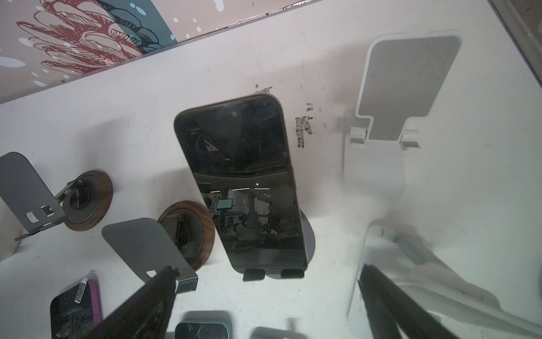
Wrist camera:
Operator: Want the purple-edged phone at x=76, y=317 farther from the image centre? Push it from which side, left or right?
Robot: right
Operator: If the camera were centred on the purple-edged phone at x=76, y=317 and should pan to centre the black phone at x=230, y=134, which pan direction would be an error, left or right?
Robot: left
Operator: Suppose someone insists the black phone at x=230, y=134 is not farther from the camera than the purple-edged phone at x=76, y=317. Are they right or wrong?
Robot: right
